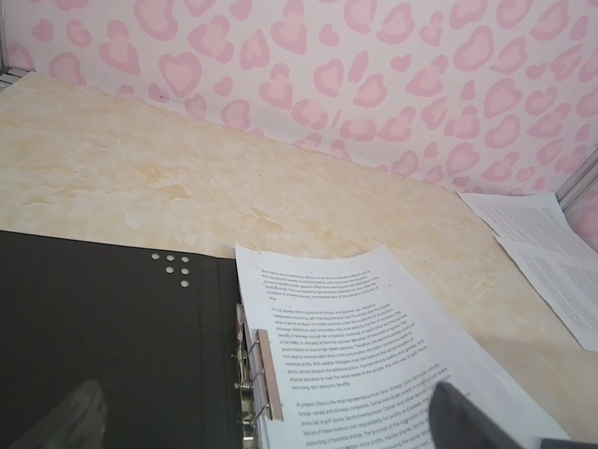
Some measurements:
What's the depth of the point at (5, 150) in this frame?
Roughly 0.354 metres.

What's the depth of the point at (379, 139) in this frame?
Roughly 0.716 metres.

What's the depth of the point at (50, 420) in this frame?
Roughly 0.074 metres.

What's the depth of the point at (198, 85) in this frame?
Roughly 0.589 metres.

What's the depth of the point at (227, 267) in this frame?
Roughly 0.357 metres.

